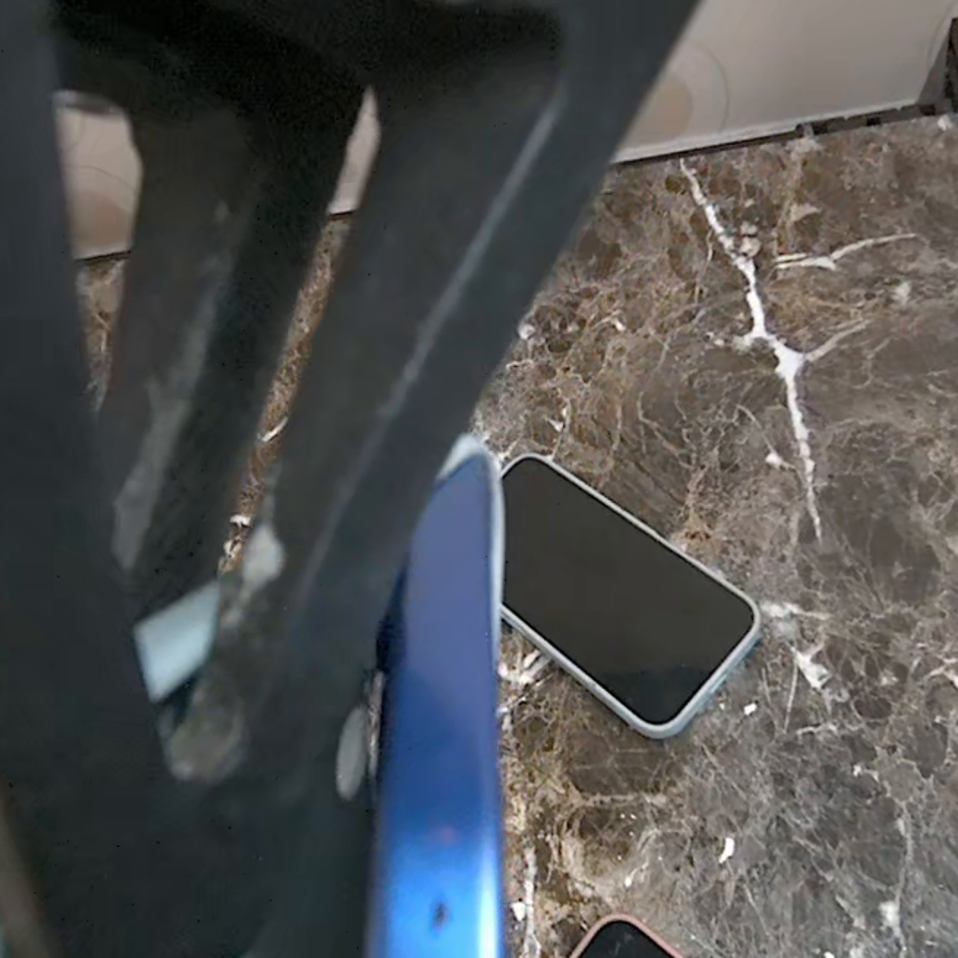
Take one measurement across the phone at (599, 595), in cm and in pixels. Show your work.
True size ≈ 7.4 cm
Opposite edges: (551, 657), (651, 529)
Apparent size = √((651 − 551)² + (657 − 529)²) = 162 px
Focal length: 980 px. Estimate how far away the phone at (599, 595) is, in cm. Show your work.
Depth = focal length × true size ÷ apparent size = 980 × 7.4 ÷ 162 = 44.8 cm
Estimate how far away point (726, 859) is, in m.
0.39
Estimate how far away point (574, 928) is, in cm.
39.3
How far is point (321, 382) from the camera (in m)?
0.07
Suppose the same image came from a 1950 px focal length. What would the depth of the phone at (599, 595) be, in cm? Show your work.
Depth = focal length × true size ÷ apparent size = 1950 × 7.4 ÷ 162 = 89.1 cm
